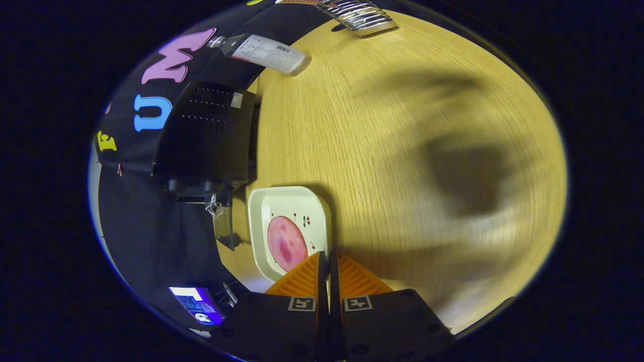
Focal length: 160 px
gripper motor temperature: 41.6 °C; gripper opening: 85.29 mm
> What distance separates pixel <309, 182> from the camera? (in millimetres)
177 mm
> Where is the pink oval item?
It is on the cream-coloured plate.
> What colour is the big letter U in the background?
Blue
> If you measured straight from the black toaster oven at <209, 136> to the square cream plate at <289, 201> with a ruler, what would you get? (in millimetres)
190 mm
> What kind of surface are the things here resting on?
They are on a light wooden tabletop.
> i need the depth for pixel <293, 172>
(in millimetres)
199 mm
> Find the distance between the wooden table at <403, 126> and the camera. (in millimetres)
105 mm
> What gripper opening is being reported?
85.29 mm
